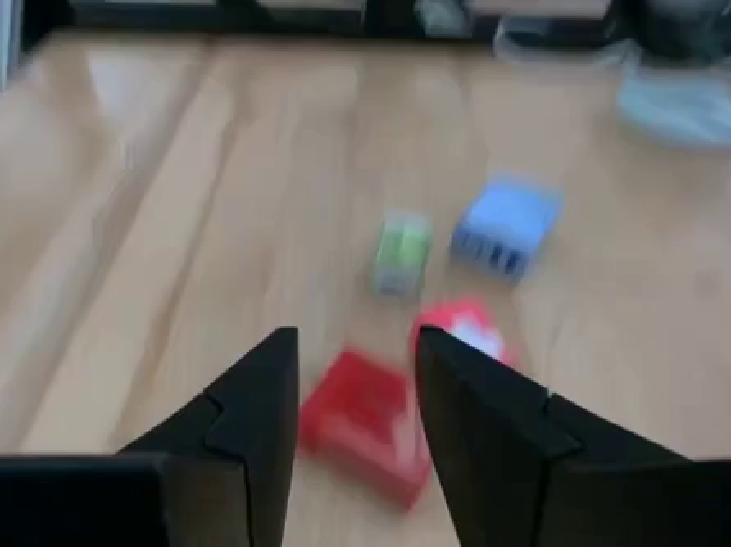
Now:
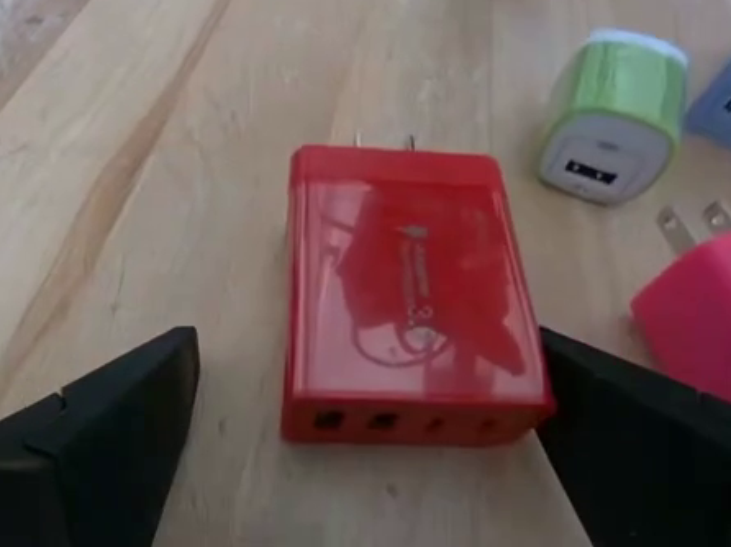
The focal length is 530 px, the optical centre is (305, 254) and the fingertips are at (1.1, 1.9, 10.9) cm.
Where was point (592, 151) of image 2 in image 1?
[390, 281]
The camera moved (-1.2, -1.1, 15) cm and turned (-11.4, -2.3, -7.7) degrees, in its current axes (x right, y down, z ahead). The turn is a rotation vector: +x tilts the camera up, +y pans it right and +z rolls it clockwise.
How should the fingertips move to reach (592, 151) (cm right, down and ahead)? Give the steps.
Same point in image 1: (390, 281)
Lens distortion: small
Corrected for the turn = (390, 281) rotated by (11.4, 2.3, 7.7) degrees = (415, 188)
Parallax in x = 415 - 592 = -177 px
Pixels from centre = 415 - 305 = 110 px
Depth = (focal length · move right - pixels from centre · move ahead) / parallax = (530 · (-1.2) - 110 · 15) / (-177) = (-636 - 1650) / (-177) = -2286 / (-177) = 12.9 cm
Right of the camera = (x - centre x) · depth / focal length = (592 - 305) · 12.9 / 530 = 7.0 cm
Down from the camera = (y - centre y) · depth / focal length = (151 - 254) · 12.9 / 530 = -2.5 cm
Offset = (right, down, depth) - fingertips = (7.0, -2.5, 12.9) - (1.1, 1.9, 10.9) = (5.9, -4.4, 2.0) cm
Would the fingertips close on that exact spot? no
